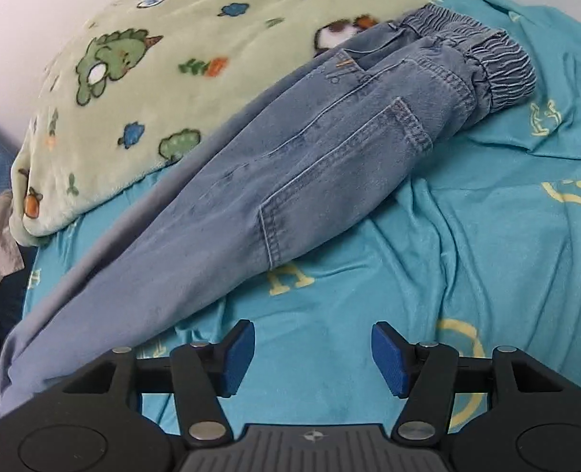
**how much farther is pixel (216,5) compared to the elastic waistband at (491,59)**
0.317 metres

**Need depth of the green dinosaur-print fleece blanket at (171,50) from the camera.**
0.499 metres

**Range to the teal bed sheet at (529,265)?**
0.182 metres

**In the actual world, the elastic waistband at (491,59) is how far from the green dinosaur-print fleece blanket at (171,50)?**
0.477 metres

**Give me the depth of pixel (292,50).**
0.408 metres

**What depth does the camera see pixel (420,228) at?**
0.231 metres

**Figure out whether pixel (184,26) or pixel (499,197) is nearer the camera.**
pixel (499,197)

